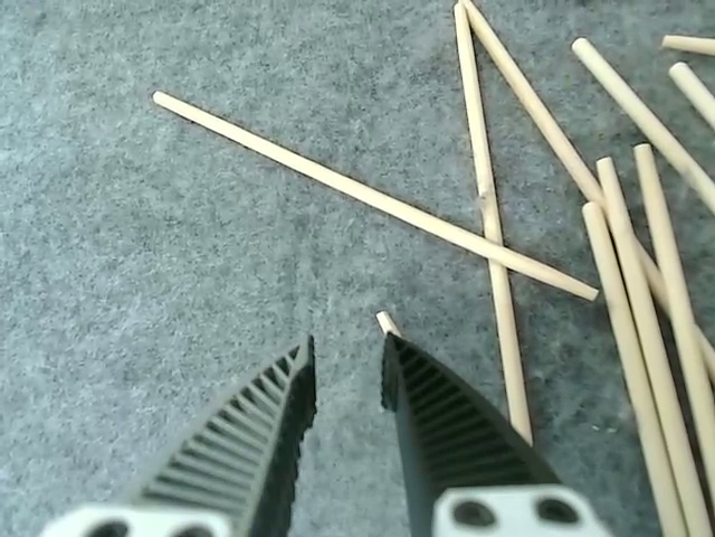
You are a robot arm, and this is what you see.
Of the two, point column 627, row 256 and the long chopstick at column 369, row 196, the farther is the long chopstick at column 369, row 196.
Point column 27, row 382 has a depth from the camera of 0.20 metres.
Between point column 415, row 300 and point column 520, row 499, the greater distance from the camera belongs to point column 415, row 300.
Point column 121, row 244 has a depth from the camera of 0.21 metres.
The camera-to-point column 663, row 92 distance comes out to 0.18 metres.
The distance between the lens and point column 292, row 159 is 0.20 metres.
